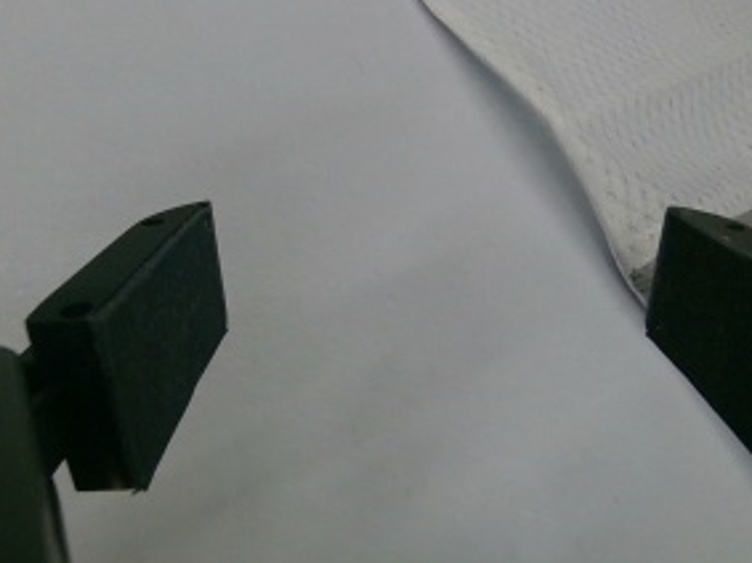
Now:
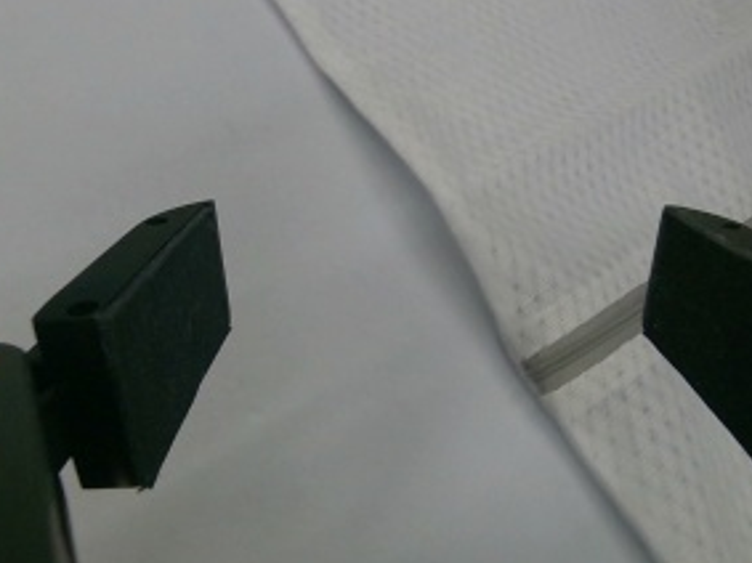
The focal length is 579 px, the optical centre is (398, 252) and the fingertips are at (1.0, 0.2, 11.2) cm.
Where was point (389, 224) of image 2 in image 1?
[498, 152]
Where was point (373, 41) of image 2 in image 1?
out of view
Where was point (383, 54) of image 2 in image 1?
[490, 9]
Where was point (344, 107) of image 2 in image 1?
[457, 50]
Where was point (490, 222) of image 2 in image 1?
[600, 149]
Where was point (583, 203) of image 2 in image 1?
[679, 143]
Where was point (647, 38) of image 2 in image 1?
[728, 10]
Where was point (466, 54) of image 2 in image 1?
[564, 13]
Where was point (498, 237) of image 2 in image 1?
[606, 164]
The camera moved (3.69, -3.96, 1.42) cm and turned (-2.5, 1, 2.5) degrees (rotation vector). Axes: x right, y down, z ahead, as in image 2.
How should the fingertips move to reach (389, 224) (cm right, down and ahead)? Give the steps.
Same point in image 1: (498, 152)
Lens distortion: small
With the camera's turn undone = (498, 152) rotated by (2.5, -1, -2.5) degrees = (483, 122)
Parallax in y = 122 − 224 = -102 px
Pixels from centre = 122 − 252 = -130 px
Depth = (focal length × move down − pixels from centre × move ahead) ÷ parallax = (579 × (-3.96) − (-130) × 1.42) ÷ (-102) = (-2292.84 − (-184.6)) ÷ (-102) = -2108.24 ÷ (-102) = 20.7 cm
Right of the camera = (x − centre x) × depth ÷ focal length = (389 − 398) × 20.7 ÷ 579 = -0.3 cm
Down from the camera = (y − centre y) × depth ÷ focal length = (224 − 252) × 20.7 ÷ 579 = -1.0 cm
From the fingertips = (right, down, depth) − fingertips = (-0.3, -1.0, 20.7) − (1.0, 0.2, 11.2) = (-1.3, -1.2, 9.5) cm
Between the fingers? no
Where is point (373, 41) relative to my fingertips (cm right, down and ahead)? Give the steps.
Same point in image 1: out of view, so can't triangulate
Estimated depth ≈ 23.3 cm
Right of the camera = (x − centre x) × depth ÷ focal length = (373 − 398) × 23.3 ÷ 579 = -1.0 cm
Down from the camera = (y − centre y) × depth ÷ focal length = (41 − 252) × 23.3 ÷ 579 = -8.5 cm
From the fingertips = (right, down, depth) − fingertips = (-1.0, -8.5, 23.3) − (1.0, 0.2, 11.2) = (-2.0, -8.7, 12.1) cm
Between the fingers? no
